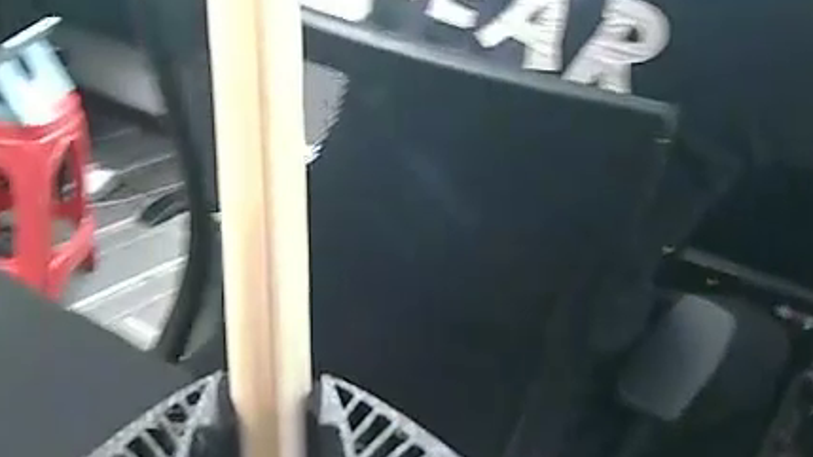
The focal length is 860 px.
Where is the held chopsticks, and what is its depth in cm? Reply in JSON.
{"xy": [258, 146], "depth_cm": 12.1}
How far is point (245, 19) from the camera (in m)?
0.116
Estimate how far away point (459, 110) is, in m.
0.594
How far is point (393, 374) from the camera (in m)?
0.734
